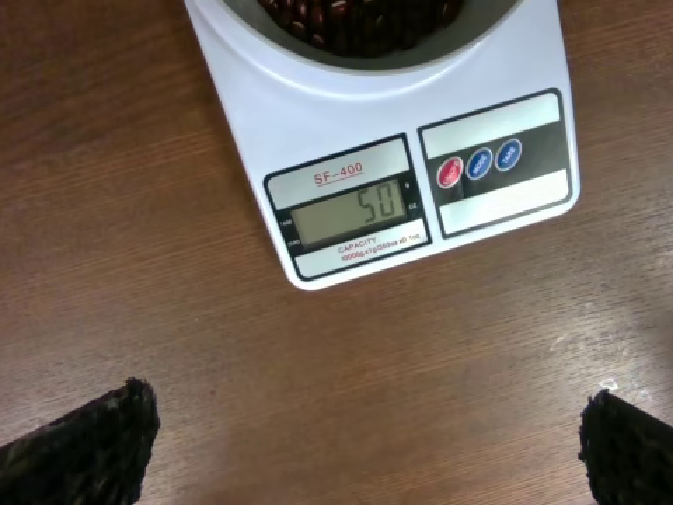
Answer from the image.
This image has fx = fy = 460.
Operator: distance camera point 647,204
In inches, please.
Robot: 9.2 in
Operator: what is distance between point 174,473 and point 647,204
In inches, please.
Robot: 12.2 in
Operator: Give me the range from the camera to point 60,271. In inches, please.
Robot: 9.6 in
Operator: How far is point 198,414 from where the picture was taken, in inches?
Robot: 10.4 in
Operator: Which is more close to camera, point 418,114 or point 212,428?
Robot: point 418,114
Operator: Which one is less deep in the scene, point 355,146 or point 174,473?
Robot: point 355,146
